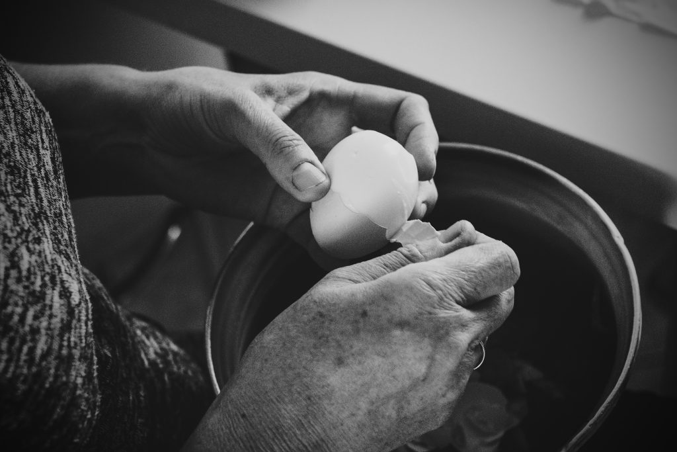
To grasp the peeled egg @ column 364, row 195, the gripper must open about 4.2 cm.
